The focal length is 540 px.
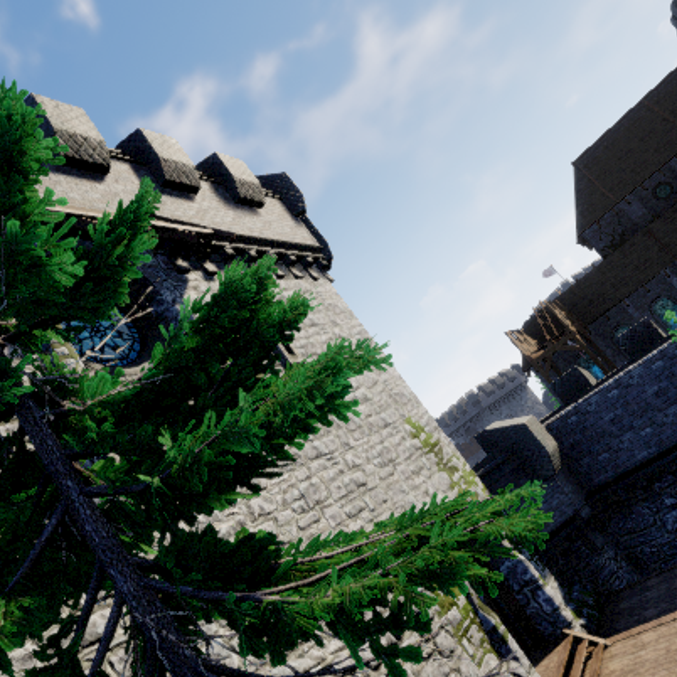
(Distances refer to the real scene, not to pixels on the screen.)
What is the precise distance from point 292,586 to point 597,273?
44067 millimetres

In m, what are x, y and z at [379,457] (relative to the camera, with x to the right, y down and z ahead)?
(1.01, 3.08, 13.68)

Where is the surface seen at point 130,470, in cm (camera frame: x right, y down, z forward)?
(-152, 97, 378)

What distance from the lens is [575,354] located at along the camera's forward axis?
42.2m

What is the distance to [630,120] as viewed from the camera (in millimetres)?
44710

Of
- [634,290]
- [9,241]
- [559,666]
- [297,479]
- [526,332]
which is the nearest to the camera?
[9,241]

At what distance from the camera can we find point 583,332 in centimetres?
3881

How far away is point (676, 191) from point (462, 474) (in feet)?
116

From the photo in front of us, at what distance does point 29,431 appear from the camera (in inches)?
152

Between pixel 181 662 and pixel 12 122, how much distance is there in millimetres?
3530

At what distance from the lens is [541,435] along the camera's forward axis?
57.7 feet

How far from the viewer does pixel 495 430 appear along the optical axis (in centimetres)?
1778

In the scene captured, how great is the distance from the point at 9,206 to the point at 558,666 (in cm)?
1474

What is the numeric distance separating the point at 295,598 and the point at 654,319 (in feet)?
140

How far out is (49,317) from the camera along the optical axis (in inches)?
170

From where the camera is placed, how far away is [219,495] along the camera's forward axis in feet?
10.1

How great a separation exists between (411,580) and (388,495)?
34.5 feet

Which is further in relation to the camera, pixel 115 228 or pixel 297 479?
pixel 297 479

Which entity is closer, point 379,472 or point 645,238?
point 379,472

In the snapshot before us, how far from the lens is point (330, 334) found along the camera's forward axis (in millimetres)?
16409

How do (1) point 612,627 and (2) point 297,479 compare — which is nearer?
(2) point 297,479

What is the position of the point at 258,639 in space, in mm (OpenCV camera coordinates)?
(-504, 1884, 3217)

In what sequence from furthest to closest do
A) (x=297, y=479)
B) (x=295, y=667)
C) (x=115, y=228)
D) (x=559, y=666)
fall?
(x=559, y=666) → (x=297, y=479) → (x=295, y=667) → (x=115, y=228)
